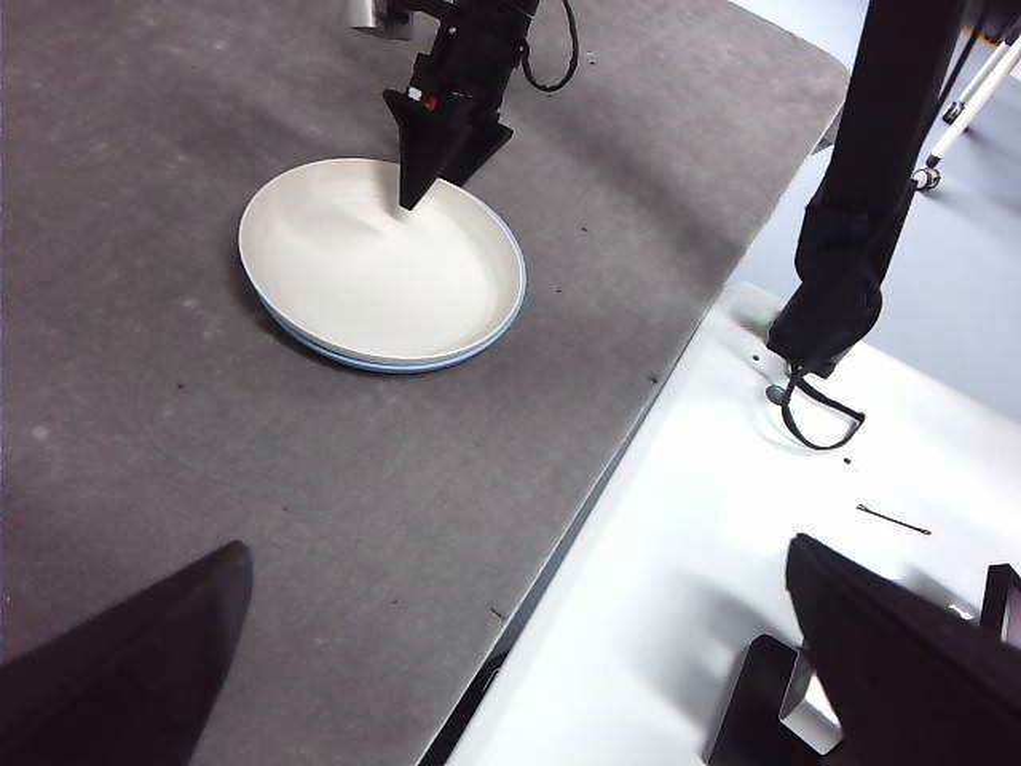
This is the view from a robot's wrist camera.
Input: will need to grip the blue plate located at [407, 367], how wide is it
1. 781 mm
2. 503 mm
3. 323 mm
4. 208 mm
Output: 4
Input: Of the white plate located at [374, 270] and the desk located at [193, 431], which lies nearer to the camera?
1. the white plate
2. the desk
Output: 2
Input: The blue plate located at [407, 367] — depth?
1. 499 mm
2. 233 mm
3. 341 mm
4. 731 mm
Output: 1
